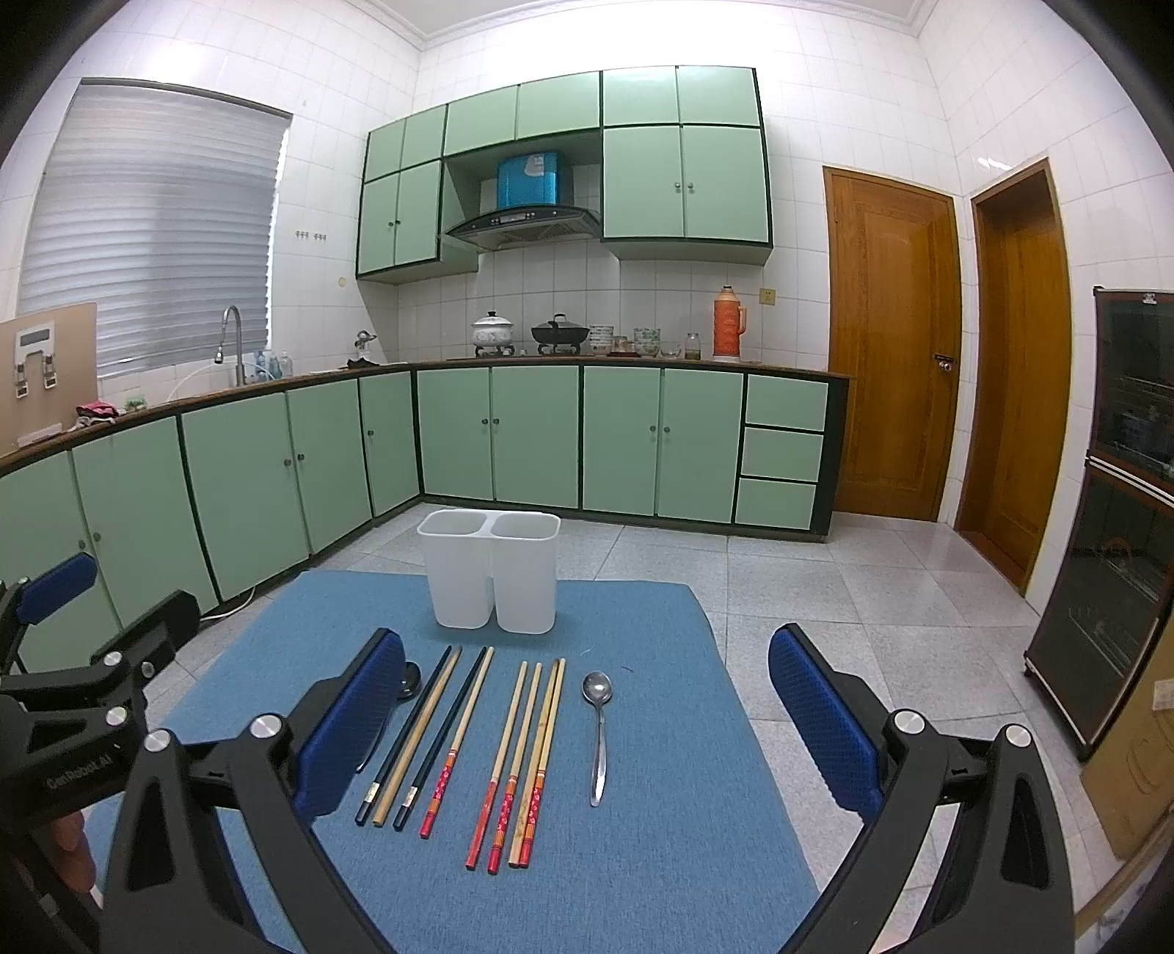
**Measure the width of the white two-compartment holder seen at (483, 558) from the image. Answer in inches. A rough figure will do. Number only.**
6

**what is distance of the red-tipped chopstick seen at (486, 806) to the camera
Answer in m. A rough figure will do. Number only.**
0.26

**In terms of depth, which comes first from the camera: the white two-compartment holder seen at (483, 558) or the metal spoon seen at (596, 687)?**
metal spoon

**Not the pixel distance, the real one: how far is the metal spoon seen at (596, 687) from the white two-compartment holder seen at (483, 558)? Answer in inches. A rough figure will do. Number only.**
7

